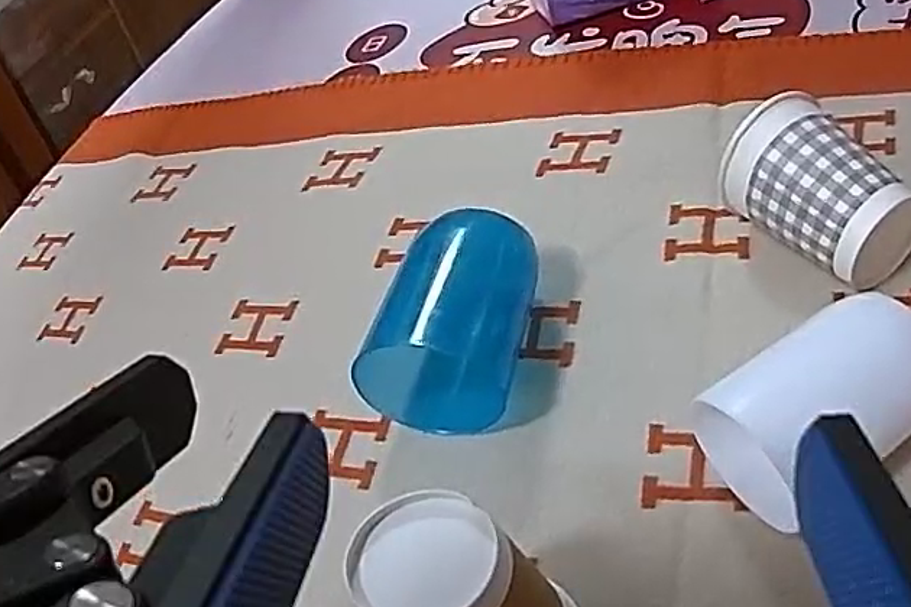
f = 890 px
From the camera's viewpoint, would 'go left of the blue plastic cup at (433, 364)' be a good hint for finding the white plastic cup at (866, 359)?
no
Dragging the mouse pointer from the blue plastic cup at (433, 364) to the white plastic cup at (866, 359) in this image, which way would it move, left or right?
right
